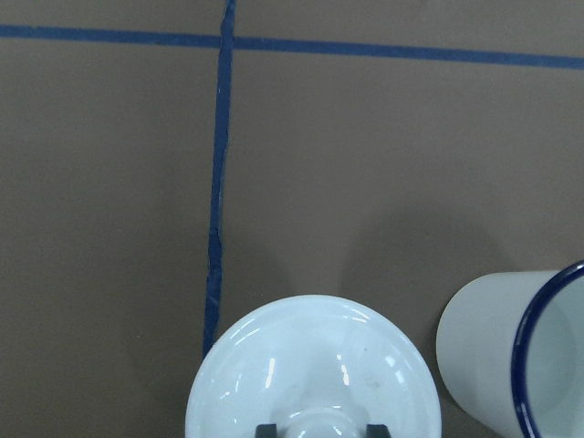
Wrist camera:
**Question:** Give the depth of the point at [334, 158] relative to the camera. Give it in cm.
**Answer:** around 29.0 centimetres

**Question:** Give the depth of the point at [202, 116] relative to the camera. Give it in cm.
**Answer:** around 28.6 centimetres

**Question:** Give the depth of the point at [278, 422] relative to the camera. Give it in cm.
**Answer:** around 18.1 centimetres

**Question:** Give the depth of the point at [538, 293] relative to the camera. Give it in cm.
**Answer:** around 18.3 centimetres

